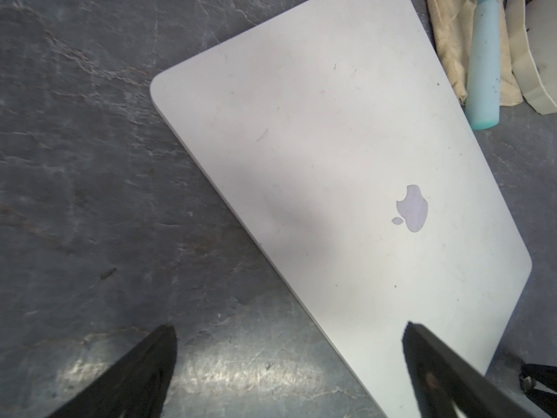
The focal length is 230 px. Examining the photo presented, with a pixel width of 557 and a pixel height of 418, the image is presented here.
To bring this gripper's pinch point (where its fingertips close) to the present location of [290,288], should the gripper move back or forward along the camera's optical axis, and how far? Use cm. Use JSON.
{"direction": "forward", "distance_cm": 4.5}

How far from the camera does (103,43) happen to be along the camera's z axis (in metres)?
0.116

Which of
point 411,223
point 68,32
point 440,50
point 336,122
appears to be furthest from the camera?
point 440,50

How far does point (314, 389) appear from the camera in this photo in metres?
0.148

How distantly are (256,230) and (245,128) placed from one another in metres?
0.053

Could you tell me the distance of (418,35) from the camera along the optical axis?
0.620ft

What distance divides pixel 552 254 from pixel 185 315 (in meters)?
0.423

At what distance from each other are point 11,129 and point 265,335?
0.492ft

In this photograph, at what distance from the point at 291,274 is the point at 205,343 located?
0.056 metres

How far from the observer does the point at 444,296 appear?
183mm

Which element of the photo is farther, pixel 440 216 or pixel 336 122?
pixel 440 216

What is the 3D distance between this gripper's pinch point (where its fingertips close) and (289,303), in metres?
0.049

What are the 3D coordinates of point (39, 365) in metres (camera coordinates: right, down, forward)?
(-0.100, 0.061, 0.102)

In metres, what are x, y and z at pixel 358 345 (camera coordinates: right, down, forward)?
(0.051, 0.082, 0.150)

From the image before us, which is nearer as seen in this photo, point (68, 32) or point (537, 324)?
point (68, 32)

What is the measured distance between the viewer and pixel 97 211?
11.2 cm

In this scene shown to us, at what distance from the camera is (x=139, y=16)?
0.402 feet

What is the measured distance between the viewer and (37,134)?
105 millimetres

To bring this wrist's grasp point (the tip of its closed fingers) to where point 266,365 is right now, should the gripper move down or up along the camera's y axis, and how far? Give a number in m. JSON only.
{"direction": "down", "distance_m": 0.036}

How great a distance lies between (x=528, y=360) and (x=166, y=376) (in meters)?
0.363

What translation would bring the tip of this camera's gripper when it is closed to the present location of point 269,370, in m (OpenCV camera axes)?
(-0.008, 0.039, 0.042)

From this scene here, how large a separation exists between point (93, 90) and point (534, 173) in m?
0.434

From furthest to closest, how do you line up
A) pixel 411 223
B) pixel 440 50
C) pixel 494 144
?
pixel 494 144, pixel 440 50, pixel 411 223

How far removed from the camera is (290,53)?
0.145 m

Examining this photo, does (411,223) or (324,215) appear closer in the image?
(324,215)

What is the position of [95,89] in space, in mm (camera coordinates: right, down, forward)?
(-87, -53, 114)

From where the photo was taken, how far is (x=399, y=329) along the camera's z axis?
164mm
